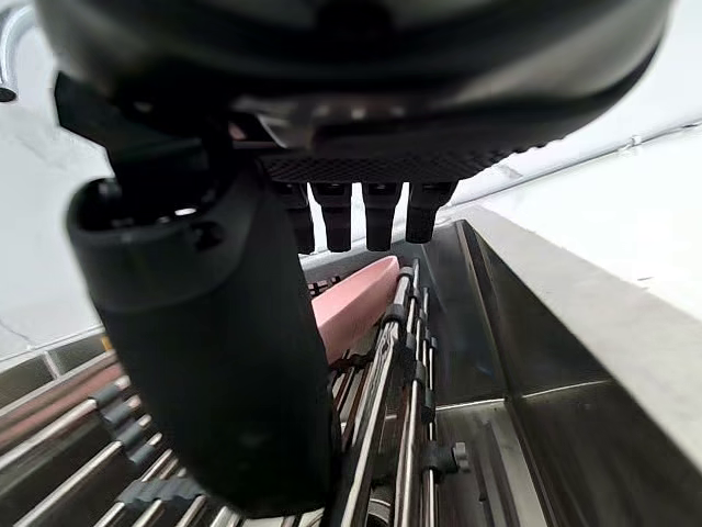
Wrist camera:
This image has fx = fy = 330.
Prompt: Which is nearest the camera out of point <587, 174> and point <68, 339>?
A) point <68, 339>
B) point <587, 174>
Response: B)

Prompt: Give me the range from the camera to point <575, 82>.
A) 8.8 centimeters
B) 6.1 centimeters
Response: B)

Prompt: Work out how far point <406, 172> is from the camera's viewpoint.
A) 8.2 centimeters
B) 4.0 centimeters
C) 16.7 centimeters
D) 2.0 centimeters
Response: A)

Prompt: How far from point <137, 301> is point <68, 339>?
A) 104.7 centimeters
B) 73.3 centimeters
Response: B)

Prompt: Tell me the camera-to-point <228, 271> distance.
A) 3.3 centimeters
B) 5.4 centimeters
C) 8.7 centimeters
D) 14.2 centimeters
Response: B)

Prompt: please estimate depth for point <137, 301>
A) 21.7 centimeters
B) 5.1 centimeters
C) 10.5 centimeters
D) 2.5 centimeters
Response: B)

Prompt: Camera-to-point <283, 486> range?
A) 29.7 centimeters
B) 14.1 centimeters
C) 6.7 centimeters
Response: C)

